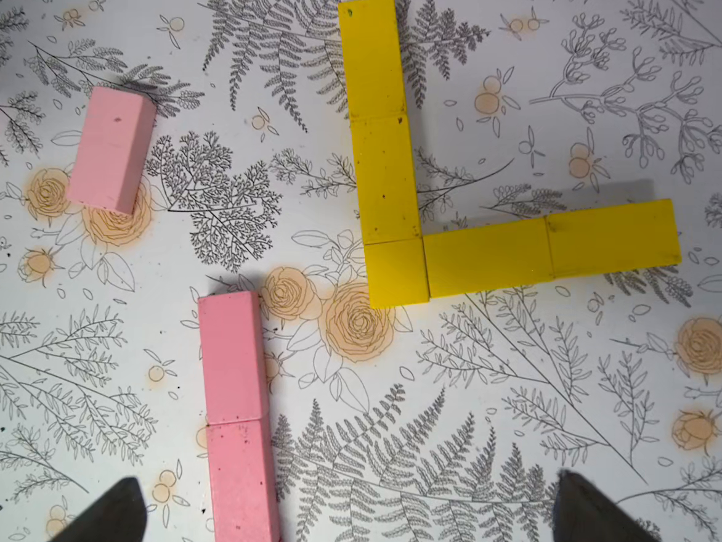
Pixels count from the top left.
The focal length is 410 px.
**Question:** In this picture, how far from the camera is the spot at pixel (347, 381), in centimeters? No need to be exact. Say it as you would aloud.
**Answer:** Twenty-two centimetres.

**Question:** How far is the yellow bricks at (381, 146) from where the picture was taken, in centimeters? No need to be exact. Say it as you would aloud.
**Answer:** Twenty-one centimetres.

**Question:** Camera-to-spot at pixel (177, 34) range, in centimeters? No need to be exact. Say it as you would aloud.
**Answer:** Twenty-four centimetres.

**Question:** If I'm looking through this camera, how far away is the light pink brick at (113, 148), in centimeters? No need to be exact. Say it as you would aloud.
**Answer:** Twenty-two centimetres.

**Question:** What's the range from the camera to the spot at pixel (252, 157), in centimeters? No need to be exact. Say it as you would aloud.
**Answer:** Twenty-three centimetres.

